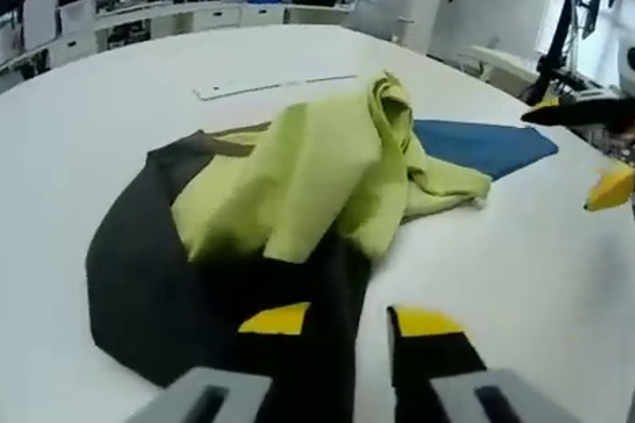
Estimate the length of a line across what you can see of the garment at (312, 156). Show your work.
Physical size ≈ 8.9 cm
Edge pixels: (291, 106), (349, 242)
Size in the image = √((349 - 291)² + (242 - 106)²) = 148 px
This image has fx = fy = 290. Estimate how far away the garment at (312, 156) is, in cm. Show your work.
Depth = focal length · physical size / size in the image = 290 · 8.9 / 148 = 17.4 cm
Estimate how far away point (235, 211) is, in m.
0.134
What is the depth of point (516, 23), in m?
3.390
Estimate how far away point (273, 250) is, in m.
0.131
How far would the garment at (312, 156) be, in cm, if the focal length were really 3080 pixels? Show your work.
Depth = focal length · physical size / size in the image = 3080 · 8.9 / 148 = 185.2 cm
